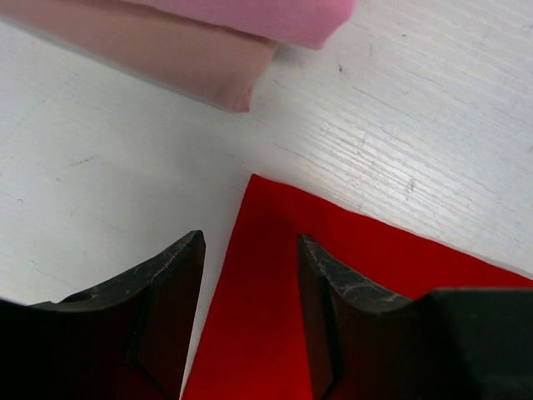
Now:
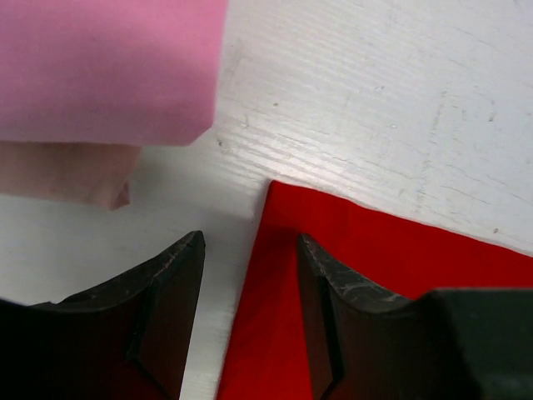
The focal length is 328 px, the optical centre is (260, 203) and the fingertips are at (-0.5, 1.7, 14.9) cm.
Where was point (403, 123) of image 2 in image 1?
out of view
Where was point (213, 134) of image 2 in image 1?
[336, 59]
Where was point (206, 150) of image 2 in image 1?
[327, 73]
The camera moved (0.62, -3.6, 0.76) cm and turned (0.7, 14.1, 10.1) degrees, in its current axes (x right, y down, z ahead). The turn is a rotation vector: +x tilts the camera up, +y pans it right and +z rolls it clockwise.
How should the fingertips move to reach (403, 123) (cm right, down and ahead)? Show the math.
In image 1: out of view, so can't triangulate
Estimated depth ≈ 16.4 cm
Right of the camera = (x − centre x) × depth / focal length = (403 − 260) × 16.4 / 328 = 7.1 cm
Down from the camera = (y − centre y) × depth / focal length = (123 − 203) × 16.4 / 328 = -4.0 cm
Offset = (right, down, depth) − fingertips = (7.1, -4.0, 16.4) − (-0.5, 1.7, 14.9) = (7.6, -5.7, 1.5) cm
If I closed now, would that point be between the fingertips? no
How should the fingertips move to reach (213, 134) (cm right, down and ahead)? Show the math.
In image 1: (336, 59)
Lens distortion: small
Corrected for the turn = (336, 59) rotated by (-0.7, -14.1, -10.1) degrees = (229, 62)
Parallax in y = 62 − 134 = -72 px
Pixels from centre = 62 − 203 = -141 px
Depth = (focal length × move down − pixels from centre × move ahead) / parallax = (328 × (-3.6) − (-141) × 0.76) / (-72) = (-1180.8 − (-107.16)) / (-72) = -1073.64 / (-72) = 14.9 cm
Right of the camera = (x − centre x) × depth / focal length = (213 − 260) × 14.9 / 328 = -2.1 cm
Down from the camera = (y − centre y) × depth / focal length = (134 − 203) × 14.9 / 328 = -3.1 cm
Offset = (right, down, depth) − fingertips = (-2.1, -3.1, 14.9) − (-0.5, 1.7, 14.9) = (-1.6, -4.8, 0.0) cm
If I closed now, would that point be between the fingertips? no
